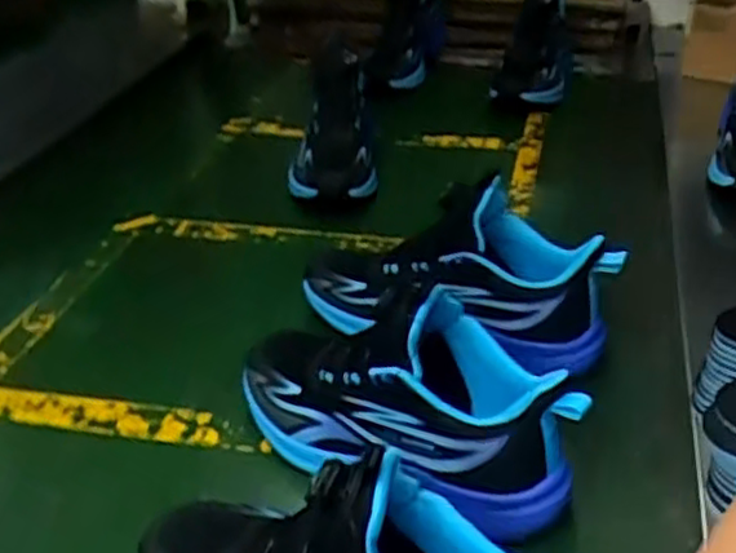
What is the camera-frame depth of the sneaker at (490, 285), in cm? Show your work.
Opposite edges: (305, 272), (605, 336)
Real size parallel to the image plane ≈ 26.4 cm
Apparent size = √((605 - 305)² + (336 - 272)²) = 307 px
Focal length ≈ 840 px
Distance from the camera = focal length · real size / apparent size = 840 · 26.4 / 307 = 72.2 cm
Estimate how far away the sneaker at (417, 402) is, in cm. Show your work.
Opposite edges: (246, 358), (573, 479)
Real size parallel to the image plane ≈ 25.0 cm
Apparent size = √((573 - 246)² + (479 - 358)²) = 349 px
Distance from the camera = focal length · real size / apparent size = 840 · 25.0 / 349 = 60.2 cm
